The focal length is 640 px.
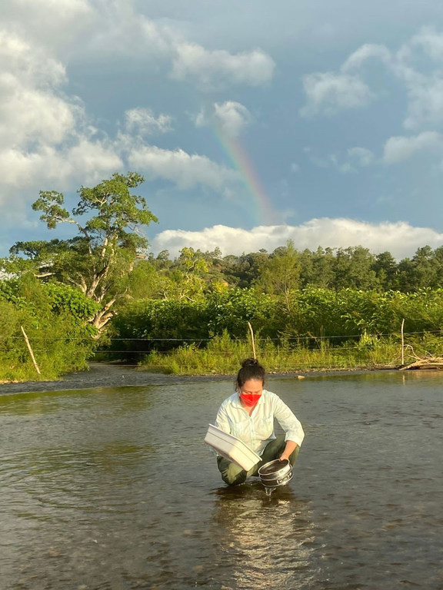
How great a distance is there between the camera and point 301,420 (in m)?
9.88

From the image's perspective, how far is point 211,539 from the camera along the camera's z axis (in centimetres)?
437

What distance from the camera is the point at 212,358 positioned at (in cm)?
2262

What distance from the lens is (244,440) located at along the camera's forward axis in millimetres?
5805

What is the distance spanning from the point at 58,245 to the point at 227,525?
42.1 metres

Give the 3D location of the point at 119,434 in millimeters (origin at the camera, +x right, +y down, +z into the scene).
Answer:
(-1442, 1976, 9109)

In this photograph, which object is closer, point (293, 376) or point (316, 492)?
point (316, 492)

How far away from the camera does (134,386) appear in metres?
18.7

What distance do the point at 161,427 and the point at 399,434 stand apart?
3.52 metres

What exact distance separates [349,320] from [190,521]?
20820mm

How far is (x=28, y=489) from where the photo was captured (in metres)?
5.98

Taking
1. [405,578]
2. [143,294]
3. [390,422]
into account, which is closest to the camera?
[405,578]

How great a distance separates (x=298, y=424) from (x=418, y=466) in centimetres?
152

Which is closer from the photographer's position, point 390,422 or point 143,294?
point 390,422

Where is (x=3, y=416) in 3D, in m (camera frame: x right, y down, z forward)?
(-3.95, 2.21, 11.65)

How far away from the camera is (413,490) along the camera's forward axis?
540 centimetres

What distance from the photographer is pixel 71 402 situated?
13.9m

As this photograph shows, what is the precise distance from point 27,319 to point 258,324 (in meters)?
9.74

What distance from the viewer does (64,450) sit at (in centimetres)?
796

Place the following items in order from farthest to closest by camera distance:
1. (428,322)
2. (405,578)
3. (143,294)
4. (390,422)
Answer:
(143,294), (428,322), (390,422), (405,578)

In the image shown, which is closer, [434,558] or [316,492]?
[434,558]

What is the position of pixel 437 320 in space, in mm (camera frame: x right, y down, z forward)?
(7725, 923, 23047)

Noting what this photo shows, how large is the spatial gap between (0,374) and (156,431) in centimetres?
1206
